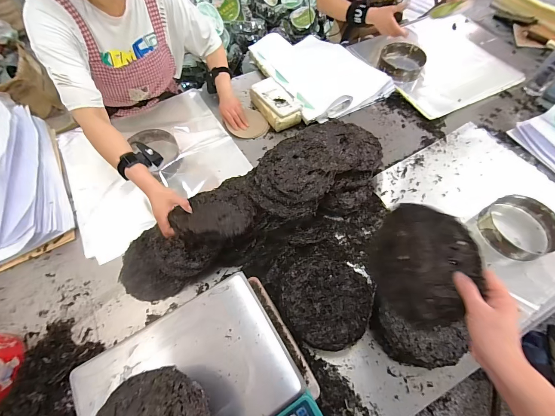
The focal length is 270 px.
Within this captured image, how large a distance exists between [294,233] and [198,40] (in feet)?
2.467

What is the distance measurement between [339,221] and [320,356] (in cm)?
34.6

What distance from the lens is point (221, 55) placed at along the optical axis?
981 mm

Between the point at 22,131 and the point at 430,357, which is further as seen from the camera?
the point at 22,131

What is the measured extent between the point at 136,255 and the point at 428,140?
3.249ft

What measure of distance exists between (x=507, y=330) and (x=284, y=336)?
1.232 feet

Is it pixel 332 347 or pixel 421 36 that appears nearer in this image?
pixel 332 347

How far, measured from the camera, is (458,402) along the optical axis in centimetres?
116.2

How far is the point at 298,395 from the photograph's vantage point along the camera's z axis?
0.446 meters

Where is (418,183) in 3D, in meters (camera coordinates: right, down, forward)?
(0.437, -0.076, 0.834)

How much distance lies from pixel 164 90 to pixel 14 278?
2.398ft

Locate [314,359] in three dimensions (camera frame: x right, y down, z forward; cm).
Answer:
(8.1, 33.8, 60.2)

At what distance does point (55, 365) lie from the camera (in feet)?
1.916

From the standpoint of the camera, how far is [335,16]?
3.795 feet

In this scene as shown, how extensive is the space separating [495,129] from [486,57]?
1.451ft

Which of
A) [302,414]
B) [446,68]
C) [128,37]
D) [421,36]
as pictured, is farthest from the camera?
[421,36]

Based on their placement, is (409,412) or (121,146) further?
(121,146)

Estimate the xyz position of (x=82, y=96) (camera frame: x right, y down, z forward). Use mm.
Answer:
(-492, -282, 681)

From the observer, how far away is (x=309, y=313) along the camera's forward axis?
59.1 cm

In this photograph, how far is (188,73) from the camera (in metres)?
1.433

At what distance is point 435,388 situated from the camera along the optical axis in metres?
0.576

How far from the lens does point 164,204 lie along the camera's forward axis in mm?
621

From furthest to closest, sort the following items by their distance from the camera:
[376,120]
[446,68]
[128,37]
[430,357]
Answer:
[446,68], [376,120], [128,37], [430,357]
